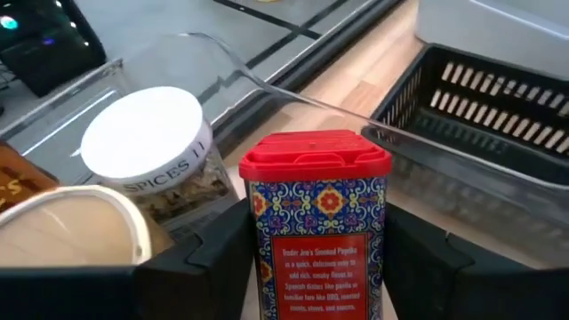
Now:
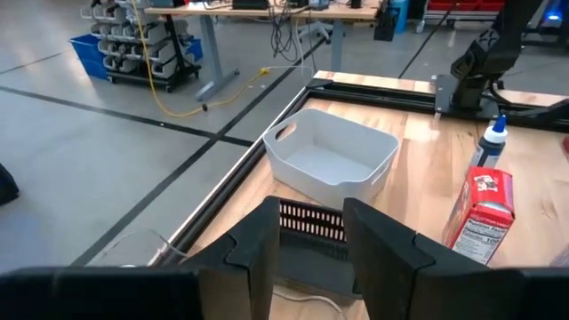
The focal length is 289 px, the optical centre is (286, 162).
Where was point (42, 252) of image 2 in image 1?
hidden
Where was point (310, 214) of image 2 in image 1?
[511, 90]
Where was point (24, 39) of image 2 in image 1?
out of view
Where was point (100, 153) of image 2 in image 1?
[178, 31]
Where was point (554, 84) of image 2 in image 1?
out of view
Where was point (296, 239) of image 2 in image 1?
[460, 135]
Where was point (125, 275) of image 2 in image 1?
on the gripper
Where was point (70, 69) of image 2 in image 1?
out of view
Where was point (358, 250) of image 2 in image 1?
on the gripper
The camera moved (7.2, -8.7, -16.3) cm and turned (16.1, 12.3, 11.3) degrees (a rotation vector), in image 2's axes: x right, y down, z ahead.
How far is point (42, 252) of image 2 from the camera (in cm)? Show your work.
In image 1: hidden, so can't triangulate
Depth by eye ~ 144.0 cm
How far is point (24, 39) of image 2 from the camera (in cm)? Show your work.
In image 1: out of view, so can't triangulate
Depth by eye ~ 434.0 cm
